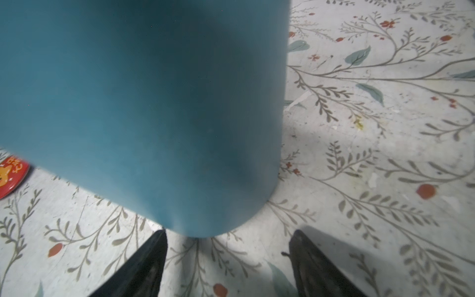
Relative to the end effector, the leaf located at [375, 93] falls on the right.
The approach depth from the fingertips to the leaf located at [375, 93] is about 0.076 meters.
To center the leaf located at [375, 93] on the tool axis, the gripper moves 0.122 meters to the right and 0.062 meters up.
